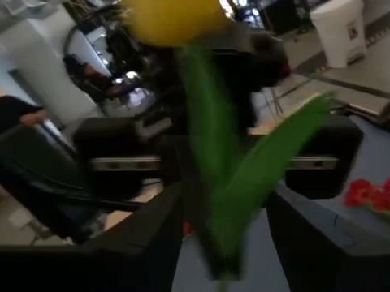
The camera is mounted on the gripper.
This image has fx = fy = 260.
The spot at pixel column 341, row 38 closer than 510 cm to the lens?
yes

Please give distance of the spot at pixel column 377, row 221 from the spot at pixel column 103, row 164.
419 mm

